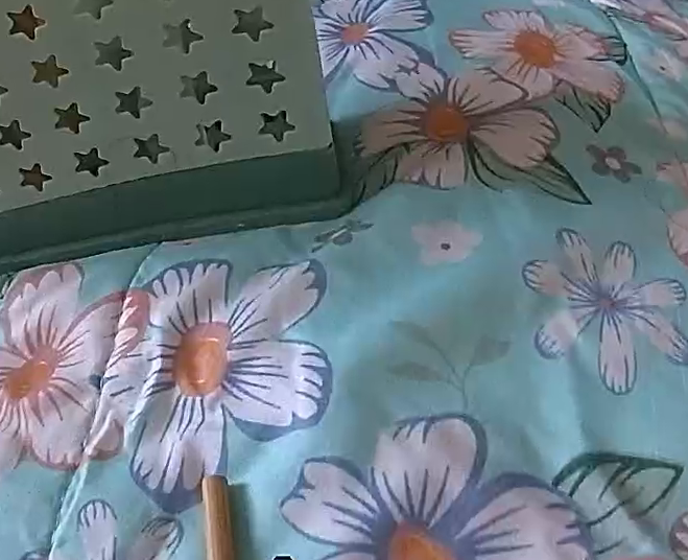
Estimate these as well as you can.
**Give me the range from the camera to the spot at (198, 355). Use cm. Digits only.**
16.0

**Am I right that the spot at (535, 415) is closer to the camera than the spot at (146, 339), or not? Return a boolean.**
true

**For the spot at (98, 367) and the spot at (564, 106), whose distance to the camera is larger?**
spot at (564, 106)

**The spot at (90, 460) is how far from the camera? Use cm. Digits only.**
14.5

